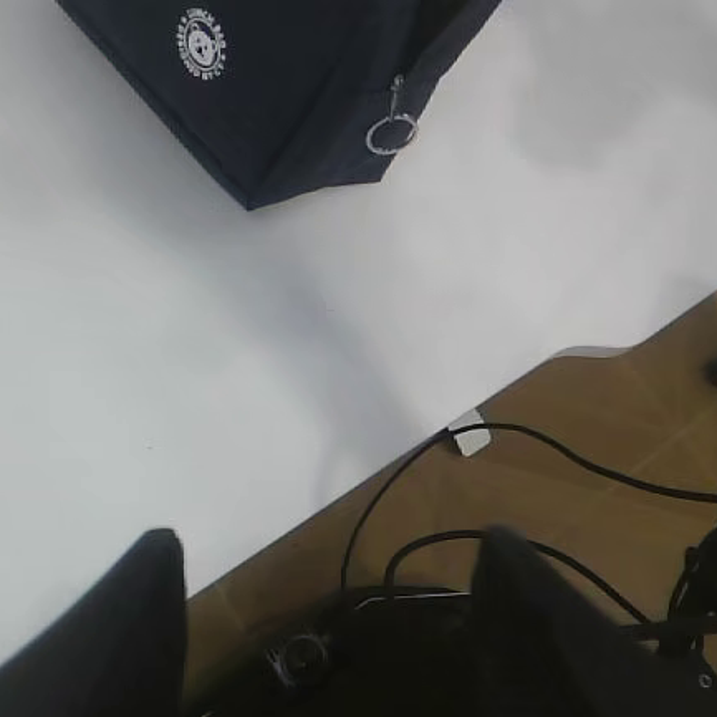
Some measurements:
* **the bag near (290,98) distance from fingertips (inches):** 12.9
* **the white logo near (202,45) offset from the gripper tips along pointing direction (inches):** 13.6
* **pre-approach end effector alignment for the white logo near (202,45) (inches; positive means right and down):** -2.4, -3.0
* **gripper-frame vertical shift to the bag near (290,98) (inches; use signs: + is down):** -2.1
